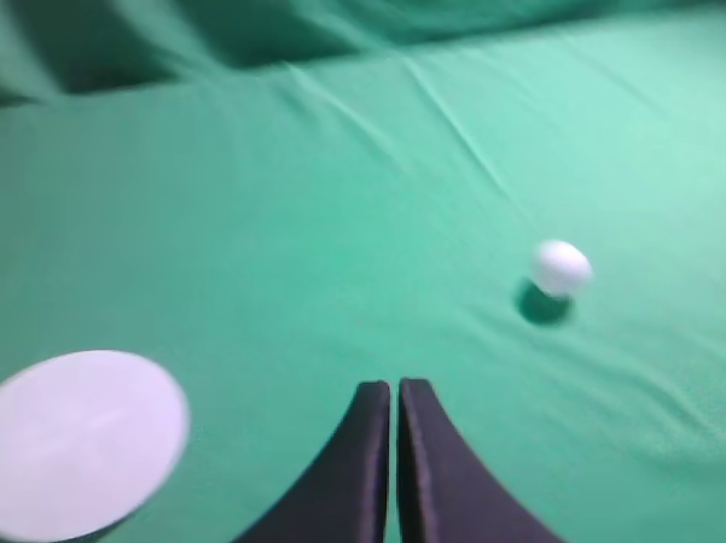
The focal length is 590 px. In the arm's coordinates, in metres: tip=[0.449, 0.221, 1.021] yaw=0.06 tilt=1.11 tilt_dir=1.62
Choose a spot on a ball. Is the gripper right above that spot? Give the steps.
Ball: at (559, 266)
Spot straight below the gripper: below the picture
Error right in the picture ≈ 0.121 m
Error up in the picture ≈ 0.224 m
Picture right, in the arm's axes = (cos(yaw), sin(yaw)) = (cos(0.06), sin(0.06)) = (0.998, 0.060)
Picture up, in the arm's axes = (-sin(yaw), cos(yaw)) = (-0.060, 0.998)
Move = error right × picture right + error up × picture up = 0.121 × (0.998, 0.060) + 0.224 × (-0.060, 0.998) = (0.107, 0.231) m
Goal = tip + move = (0.449, 0.221) + (0.107, 0.231) = (0.556, 0.452) m
Distance to move = √(0.107² + 0.231²) = 0.255 m
Lined up (within 0.02 m)? 0.255 ≥ 0.02, so no
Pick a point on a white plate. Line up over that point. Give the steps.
White plate: at (85, 439)
Spot straight below the gripper: below the picture
Error right in the picture ≈ -0.172 m
Error up in the picture ≈ 0.102 m
Picture right, in the arm's axes = (cos(yaw), sin(yaw)) = (cos(0.06), sin(0.06)) = (0.998, 0.060)
Picture up, in the arm's axes = (-sin(yaw), cos(yaw)) = (-0.060, 0.998)
Move = error right × picture right + error up × picture up = -0.172 × (0.998, 0.060) + 0.102 × (-0.060, 0.998) = (-0.178, 0.091) m
Goal = tip + move = (0.449, 0.221) + (-0.178, 0.091) = (0.271, 0.312) m
Distance to move = √((-0.178)² + 0.091²) = 0.200 m
Lined up to begin with (within 0.02 m)? 0.200 ≥ 0.02, so no
